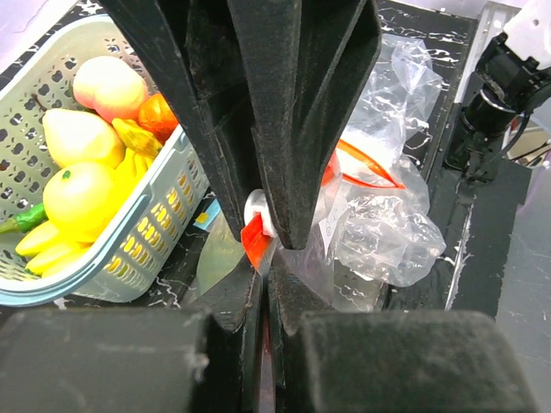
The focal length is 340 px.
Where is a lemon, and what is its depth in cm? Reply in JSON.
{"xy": [83, 200], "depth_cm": 31.2}
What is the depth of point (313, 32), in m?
0.096
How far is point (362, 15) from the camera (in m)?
0.105
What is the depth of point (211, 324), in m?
0.038
